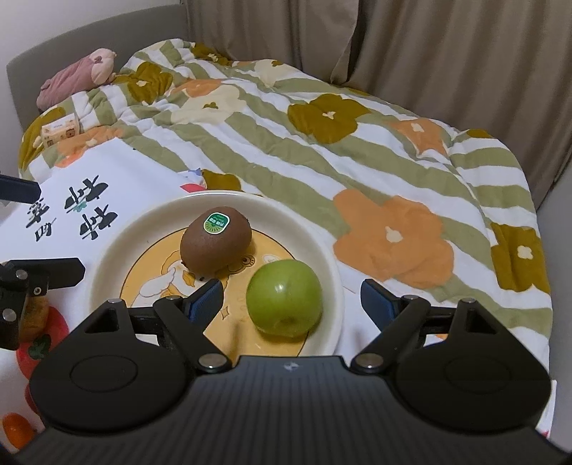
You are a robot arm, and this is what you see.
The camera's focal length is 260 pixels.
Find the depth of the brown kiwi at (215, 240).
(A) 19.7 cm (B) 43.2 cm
(A)
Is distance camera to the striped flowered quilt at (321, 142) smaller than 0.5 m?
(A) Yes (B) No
(B)
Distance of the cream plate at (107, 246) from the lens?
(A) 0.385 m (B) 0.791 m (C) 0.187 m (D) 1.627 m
(C)
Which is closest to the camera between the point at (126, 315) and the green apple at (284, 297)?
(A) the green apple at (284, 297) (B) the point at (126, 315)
(B)
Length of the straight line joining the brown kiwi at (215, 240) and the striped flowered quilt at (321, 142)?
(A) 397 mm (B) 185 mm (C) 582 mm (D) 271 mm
(C)
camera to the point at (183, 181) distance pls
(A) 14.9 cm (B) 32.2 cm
(B)
